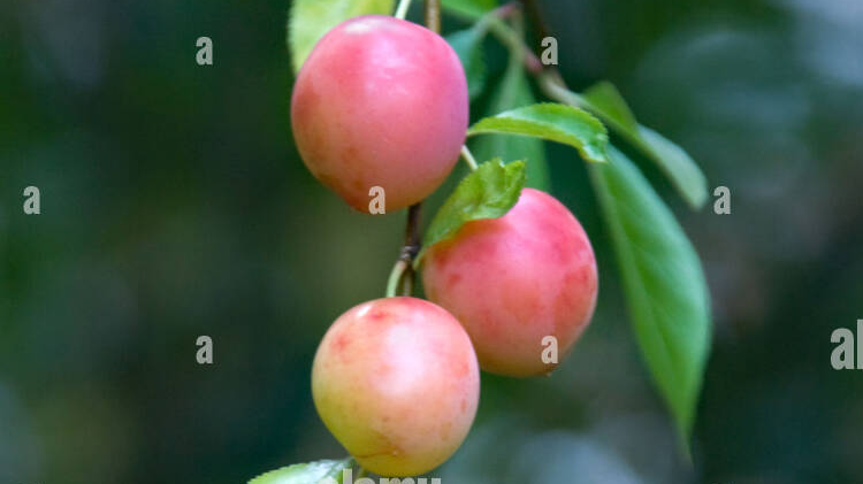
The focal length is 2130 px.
### The green leaf at (658,283) is how far from the camera?
14.5 inches

